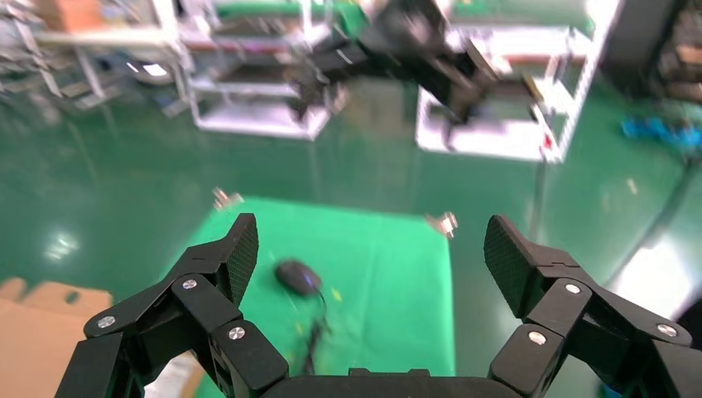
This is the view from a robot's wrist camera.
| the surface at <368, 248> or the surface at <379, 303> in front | surface at <379, 303> |
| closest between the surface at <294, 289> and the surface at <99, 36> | surface at <294, 289> |
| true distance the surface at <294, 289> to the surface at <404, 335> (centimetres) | 21 |
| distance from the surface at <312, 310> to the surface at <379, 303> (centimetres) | 12 |
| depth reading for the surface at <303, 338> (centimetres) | 59 |
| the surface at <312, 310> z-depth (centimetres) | 64 |
